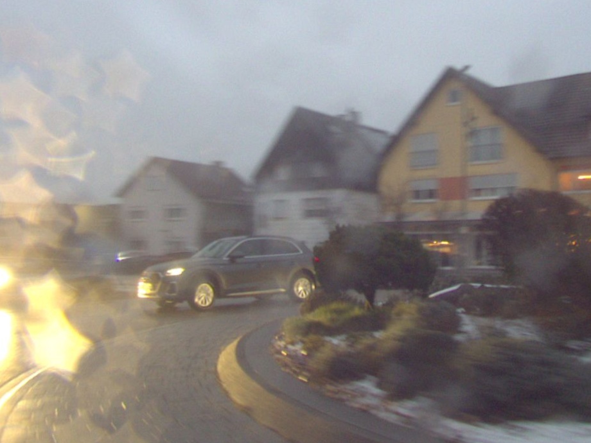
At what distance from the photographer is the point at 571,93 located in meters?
38.6

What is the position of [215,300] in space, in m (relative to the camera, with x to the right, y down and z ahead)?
(-1.79, 1.70, 14.37)

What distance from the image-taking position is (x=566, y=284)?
6.84 meters

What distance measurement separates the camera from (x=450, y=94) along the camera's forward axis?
3891 centimetres

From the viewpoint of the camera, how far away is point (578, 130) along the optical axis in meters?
34.9

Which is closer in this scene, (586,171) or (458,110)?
(586,171)

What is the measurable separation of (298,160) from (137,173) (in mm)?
17128

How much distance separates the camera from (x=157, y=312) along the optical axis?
14.3 m

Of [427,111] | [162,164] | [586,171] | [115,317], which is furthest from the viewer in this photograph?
[162,164]

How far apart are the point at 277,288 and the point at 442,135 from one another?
26550 mm

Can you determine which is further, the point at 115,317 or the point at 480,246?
the point at 480,246

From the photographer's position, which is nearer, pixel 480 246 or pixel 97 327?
pixel 97 327

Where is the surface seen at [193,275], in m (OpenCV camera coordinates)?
(-2.33, 1.19, 14.66)

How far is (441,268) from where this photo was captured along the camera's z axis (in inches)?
330

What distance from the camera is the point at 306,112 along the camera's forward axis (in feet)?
162

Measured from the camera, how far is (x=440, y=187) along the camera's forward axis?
39270mm

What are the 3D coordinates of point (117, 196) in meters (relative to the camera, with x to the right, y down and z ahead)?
(-16.37, -2.24, 59.49)

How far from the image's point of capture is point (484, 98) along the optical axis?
37032mm

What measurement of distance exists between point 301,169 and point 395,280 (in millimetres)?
40913

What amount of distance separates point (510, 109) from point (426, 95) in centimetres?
545

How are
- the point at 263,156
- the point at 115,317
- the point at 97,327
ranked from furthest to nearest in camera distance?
1. the point at 263,156
2. the point at 115,317
3. the point at 97,327

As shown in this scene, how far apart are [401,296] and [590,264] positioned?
11.6ft

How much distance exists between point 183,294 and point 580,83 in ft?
108
